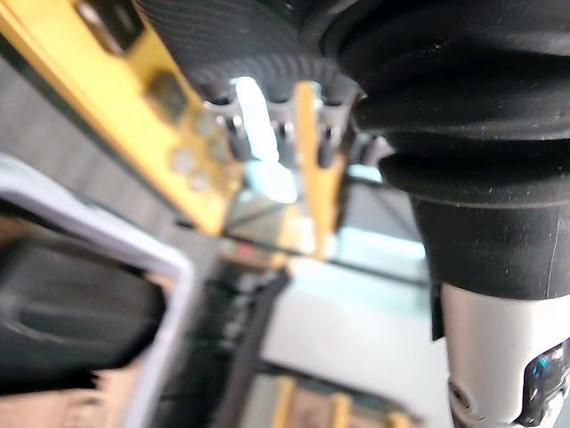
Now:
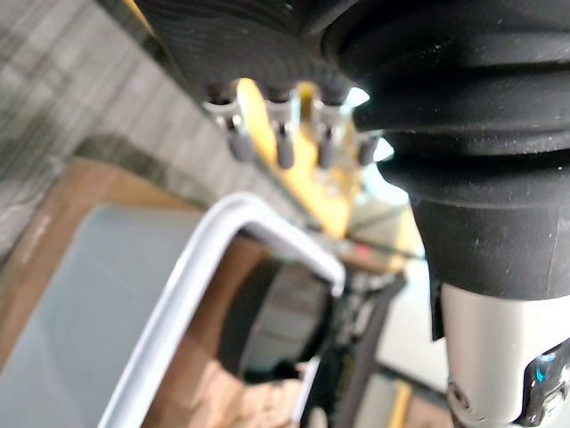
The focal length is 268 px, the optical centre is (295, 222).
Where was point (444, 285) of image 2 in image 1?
on the gripper
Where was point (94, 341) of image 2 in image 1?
out of view
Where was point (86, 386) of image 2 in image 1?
out of view
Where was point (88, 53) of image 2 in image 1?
out of view
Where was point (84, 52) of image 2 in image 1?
out of view
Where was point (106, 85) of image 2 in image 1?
out of view
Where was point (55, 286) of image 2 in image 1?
out of view
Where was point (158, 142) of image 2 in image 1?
out of view
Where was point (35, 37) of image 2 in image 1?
out of view
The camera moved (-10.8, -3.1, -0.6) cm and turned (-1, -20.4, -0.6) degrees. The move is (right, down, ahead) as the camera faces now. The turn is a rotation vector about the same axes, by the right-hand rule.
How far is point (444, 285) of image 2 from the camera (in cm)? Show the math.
In image 1: it moves with the camera, so can't triangulate
Estimated depth: about 8.9 cm
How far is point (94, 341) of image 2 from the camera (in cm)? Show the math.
In image 1: out of view, so can't triangulate
Estimated depth: about 28.2 cm
